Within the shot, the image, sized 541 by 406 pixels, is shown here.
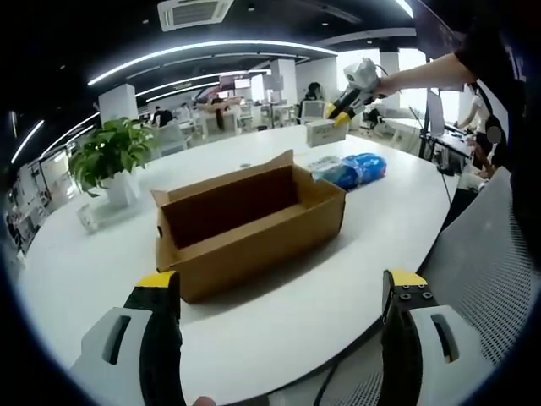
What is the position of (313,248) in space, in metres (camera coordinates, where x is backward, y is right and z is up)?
(-0.287, 0.060, -0.087)

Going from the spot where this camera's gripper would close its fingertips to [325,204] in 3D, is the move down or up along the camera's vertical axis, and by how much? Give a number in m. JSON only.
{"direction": "up", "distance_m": 0.039}

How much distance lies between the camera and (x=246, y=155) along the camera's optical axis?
0.76 m

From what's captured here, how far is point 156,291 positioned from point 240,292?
17.8 cm

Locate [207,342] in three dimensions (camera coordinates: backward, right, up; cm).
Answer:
(-15.8, -8.9, -18.6)

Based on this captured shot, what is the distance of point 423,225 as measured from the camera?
29.1cm

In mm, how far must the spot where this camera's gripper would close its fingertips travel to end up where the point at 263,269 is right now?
135

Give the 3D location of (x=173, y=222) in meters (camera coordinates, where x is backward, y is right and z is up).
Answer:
(-0.291, -0.193, -0.048)

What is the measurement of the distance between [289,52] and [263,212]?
643.4 cm

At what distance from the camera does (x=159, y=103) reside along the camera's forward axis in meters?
4.71

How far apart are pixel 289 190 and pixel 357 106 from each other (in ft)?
0.89

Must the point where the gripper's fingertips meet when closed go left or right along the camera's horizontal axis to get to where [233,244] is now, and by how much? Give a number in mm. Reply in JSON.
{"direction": "left", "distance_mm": 48}

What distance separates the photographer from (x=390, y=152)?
69.8 centimetres

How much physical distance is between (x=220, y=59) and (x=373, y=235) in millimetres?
6341

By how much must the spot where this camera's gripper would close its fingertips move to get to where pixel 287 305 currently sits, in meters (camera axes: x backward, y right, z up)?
(-0.082, 0.017, -0.096)

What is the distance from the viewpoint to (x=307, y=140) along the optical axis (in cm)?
43.6

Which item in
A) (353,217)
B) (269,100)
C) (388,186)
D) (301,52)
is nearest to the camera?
(353,217)

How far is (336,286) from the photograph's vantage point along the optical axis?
0.22m

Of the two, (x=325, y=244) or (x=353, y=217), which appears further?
(x=353, y=217)

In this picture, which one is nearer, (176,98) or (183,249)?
(183,249)

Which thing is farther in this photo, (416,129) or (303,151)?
(416,129)

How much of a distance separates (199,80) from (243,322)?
690.2cm

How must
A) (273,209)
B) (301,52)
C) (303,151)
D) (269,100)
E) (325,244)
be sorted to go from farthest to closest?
(301,52) > (269,100) > (303,151) > (273,209) > (325,244)

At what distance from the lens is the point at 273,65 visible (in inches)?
209.32

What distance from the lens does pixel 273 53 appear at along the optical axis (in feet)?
14.91

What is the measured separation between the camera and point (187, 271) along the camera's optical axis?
18.0 centimetres

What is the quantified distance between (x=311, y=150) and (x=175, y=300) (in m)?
0.74
